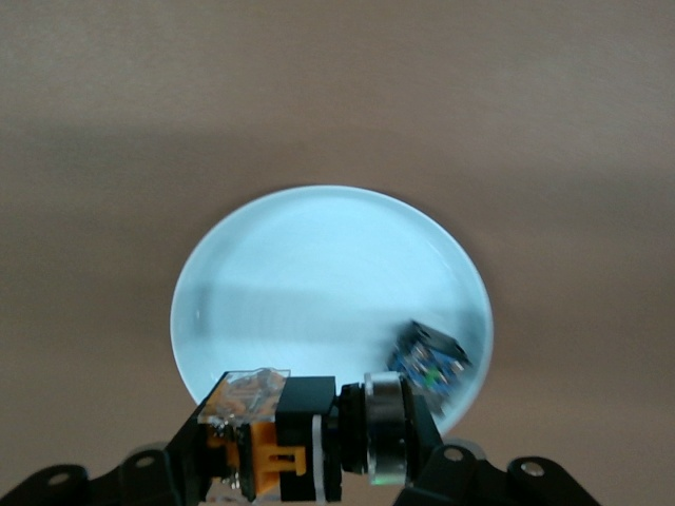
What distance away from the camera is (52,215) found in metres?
0.236

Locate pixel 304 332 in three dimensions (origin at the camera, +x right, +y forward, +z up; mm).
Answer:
(-22, 252, -46)

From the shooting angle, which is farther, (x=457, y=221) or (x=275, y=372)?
(x=457, y=221)

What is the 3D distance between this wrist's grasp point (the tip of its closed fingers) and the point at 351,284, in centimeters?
9.2

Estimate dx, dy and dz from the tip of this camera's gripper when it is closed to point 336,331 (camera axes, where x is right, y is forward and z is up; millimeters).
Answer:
(8, 87, 17)

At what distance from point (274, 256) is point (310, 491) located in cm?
14.0

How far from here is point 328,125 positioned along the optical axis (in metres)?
0.217

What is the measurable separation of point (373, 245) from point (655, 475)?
0.858 feet

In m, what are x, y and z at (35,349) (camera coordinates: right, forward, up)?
(-0.199, 0.263, -0.060)

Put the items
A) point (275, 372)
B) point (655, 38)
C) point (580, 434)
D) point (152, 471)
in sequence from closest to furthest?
point (152, 471) → point (275, 372) → point (655, 38) → point (580, 434)

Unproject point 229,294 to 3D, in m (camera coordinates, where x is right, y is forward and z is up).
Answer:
(-0.067, 0.244, -0.022)

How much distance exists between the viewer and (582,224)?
0.757 feet

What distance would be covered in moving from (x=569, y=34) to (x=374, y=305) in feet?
0.569

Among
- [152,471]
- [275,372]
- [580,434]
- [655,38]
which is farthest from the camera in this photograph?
[580,434]

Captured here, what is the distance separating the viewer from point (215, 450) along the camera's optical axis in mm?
123

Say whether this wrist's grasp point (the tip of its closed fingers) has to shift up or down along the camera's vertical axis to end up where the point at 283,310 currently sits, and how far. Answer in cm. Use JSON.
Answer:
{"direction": "up", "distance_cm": 3.0}

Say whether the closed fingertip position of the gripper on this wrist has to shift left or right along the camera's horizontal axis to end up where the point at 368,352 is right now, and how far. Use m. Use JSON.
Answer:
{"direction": "right", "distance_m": 0.028}

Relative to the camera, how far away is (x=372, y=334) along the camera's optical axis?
0.824ft

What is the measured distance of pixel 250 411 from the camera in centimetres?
12.2

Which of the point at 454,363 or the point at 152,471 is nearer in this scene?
the point at 152,471

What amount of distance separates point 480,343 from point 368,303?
69 mm

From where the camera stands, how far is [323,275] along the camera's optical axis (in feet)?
0.789

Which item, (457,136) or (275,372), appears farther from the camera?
(457,136)

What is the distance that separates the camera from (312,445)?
0.117 meters

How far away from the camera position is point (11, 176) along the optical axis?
0.229 metres

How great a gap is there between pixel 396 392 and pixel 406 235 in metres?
0.119

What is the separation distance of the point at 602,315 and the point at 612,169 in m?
0.089
